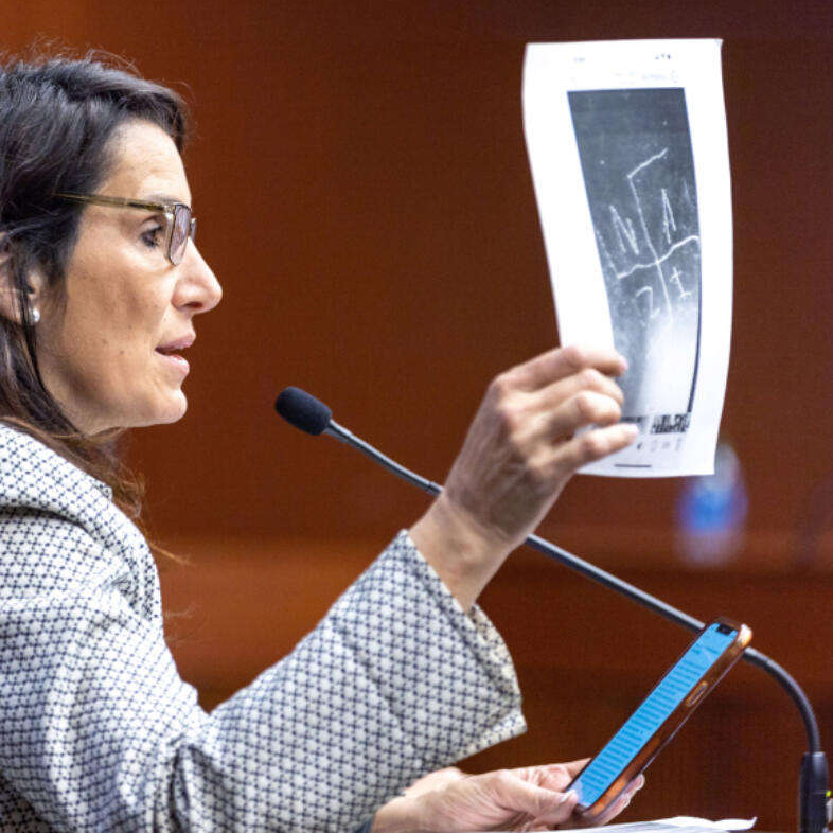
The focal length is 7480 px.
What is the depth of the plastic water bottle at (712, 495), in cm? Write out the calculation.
Edge pixels: (720, 442), (720, 565)
Physical size ≈ 12.5 cm
Size in the image = 565 − 442 = 123 px
Distance = focal length × physical size / size in the image = 7480 × 12.5 / 123 = 760.2 cm
